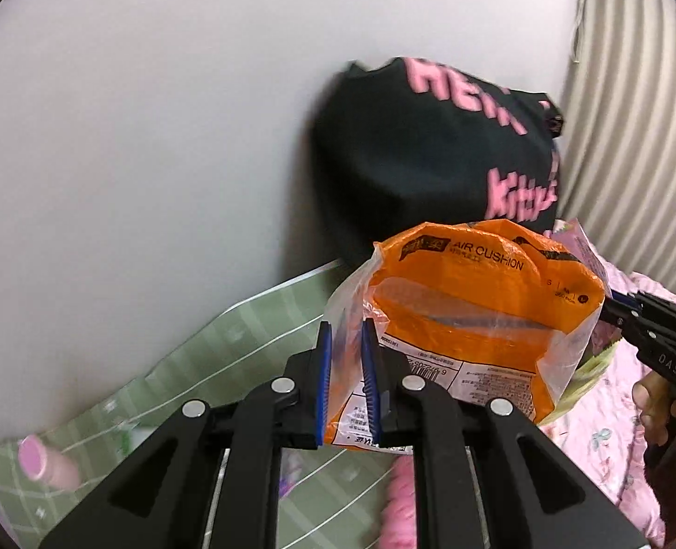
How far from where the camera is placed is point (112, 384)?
0.226 metres

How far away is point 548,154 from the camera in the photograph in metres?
0.420

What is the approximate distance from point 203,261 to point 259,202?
0.078 m

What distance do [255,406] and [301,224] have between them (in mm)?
265

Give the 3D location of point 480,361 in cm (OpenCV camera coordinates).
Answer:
(6.7, 4.2, 12.0)

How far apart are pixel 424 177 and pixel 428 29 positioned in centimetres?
21.0

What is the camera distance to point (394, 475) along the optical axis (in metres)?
0.234

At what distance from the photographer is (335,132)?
0.225m

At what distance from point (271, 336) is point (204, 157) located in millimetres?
174

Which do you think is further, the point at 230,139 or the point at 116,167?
the point at 230,139

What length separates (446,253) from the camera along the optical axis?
0.408 ft

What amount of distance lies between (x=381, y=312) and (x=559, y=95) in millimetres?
1867

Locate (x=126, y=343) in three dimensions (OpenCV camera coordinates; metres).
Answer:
(-0.211, 0.071, 0.223)

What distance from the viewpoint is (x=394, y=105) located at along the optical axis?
0.730 ft

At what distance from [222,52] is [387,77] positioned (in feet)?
0.473

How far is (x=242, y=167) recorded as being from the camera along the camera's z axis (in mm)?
222

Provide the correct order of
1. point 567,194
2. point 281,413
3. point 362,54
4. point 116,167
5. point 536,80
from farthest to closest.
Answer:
point 567,194, point 536,80, point 362,54, point 116,167, point 281,413

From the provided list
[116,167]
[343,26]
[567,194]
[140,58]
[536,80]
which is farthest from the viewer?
[567,194]

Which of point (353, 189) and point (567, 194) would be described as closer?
point (353, 189)

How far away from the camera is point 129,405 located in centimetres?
22.9

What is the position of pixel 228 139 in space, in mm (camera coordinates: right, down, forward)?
(-87, -106, 197)

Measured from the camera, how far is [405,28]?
225 millimetres

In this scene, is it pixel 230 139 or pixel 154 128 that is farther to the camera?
pixel 230 139
